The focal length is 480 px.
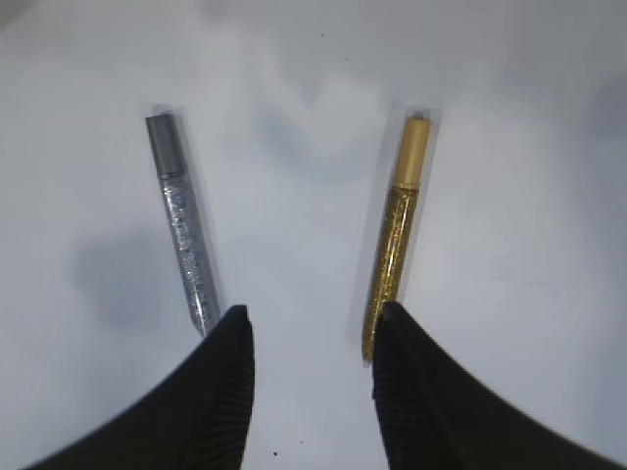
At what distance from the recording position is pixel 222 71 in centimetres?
24.3

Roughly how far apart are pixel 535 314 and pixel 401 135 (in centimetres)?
11.1

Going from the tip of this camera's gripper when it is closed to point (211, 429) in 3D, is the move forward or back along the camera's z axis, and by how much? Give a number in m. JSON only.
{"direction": "back", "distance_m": 0.045}

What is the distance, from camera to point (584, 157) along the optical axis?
0.216m

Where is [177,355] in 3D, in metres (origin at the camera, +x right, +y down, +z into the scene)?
(-0.085, 0.086, 0.298)

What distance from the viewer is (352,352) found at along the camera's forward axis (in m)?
0.269

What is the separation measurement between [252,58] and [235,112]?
1.10 inches

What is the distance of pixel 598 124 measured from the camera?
21.1cm

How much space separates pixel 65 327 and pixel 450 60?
0.921ft

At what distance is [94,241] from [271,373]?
0.132 meters

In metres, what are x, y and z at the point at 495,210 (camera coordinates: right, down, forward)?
(0.086, -0.003, 0.230)

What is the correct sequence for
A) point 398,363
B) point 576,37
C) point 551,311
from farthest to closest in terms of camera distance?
point 551,311 → point 576,37 → point 398,363

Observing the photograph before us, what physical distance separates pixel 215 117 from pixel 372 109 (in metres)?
0.082

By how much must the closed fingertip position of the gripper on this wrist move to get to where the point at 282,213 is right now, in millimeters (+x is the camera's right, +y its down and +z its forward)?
(-16, -27, 135)

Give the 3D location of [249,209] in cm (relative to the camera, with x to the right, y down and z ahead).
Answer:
(-3.6, -0.4, 26.0)

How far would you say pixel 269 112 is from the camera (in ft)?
0.798

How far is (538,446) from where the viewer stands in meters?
0.063

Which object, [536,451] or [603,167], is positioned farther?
[603,167]

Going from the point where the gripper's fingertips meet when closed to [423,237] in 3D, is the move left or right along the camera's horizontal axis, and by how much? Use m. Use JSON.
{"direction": "right", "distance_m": 0.056}

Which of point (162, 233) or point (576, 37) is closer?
point (576, 37)

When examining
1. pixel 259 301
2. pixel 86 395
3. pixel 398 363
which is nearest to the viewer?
pixel 398 363

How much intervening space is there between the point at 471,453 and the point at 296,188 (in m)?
0.196

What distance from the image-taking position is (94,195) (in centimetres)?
28.1

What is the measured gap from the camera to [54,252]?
298mm

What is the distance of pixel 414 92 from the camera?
0.738ft

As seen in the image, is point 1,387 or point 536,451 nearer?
point 536,451

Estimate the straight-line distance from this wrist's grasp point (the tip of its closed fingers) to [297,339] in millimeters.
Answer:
160
